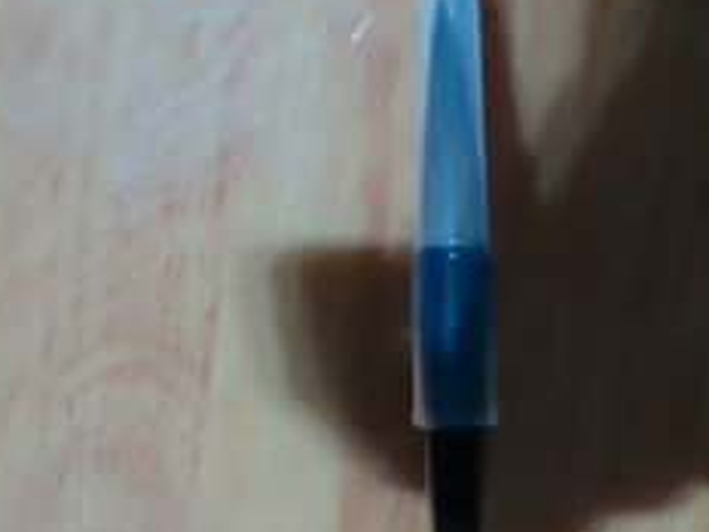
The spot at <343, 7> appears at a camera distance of 22 centimetres.
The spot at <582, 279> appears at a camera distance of 24 centimetres.
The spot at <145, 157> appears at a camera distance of 23 centimetres.
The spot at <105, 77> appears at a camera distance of 23 centimetres.
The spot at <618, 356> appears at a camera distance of 24 centimetres.
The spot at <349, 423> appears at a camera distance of 25 centimetres.
